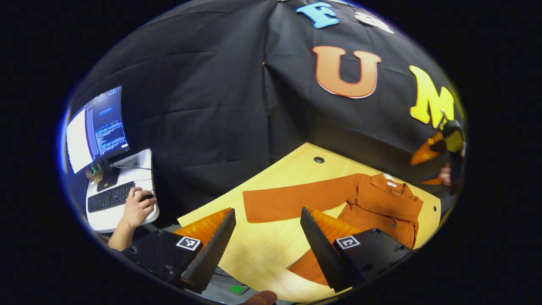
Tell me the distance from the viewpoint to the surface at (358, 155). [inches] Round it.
23 inches
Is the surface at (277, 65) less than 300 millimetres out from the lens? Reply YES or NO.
NO
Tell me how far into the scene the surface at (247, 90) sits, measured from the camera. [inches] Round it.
25 inches
